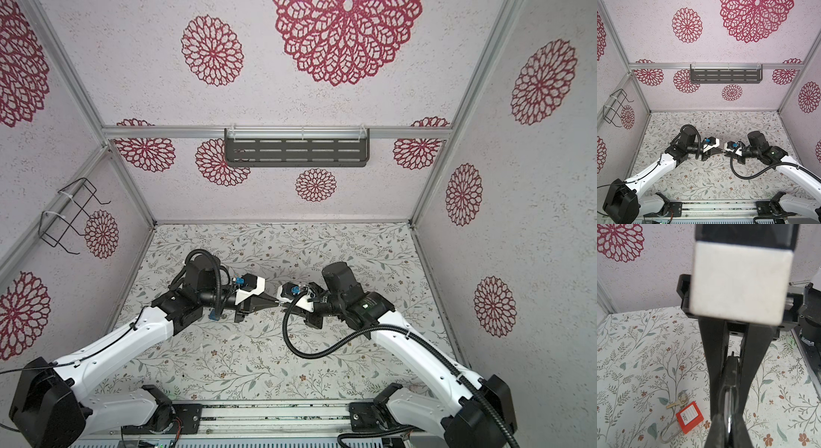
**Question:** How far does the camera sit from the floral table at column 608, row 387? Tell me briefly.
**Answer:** I'd estimate 48.0 centimetres.

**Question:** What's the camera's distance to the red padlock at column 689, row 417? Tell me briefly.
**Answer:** 34.9 centimetres.

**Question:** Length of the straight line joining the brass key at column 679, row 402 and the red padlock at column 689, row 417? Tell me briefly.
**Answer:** My estimate is 5.8 centimetres.

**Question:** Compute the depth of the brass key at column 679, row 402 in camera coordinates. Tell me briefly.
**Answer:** Maybe 40.0 centimetres.

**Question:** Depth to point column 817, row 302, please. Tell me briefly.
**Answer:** 33.5 centimetres from the camera.

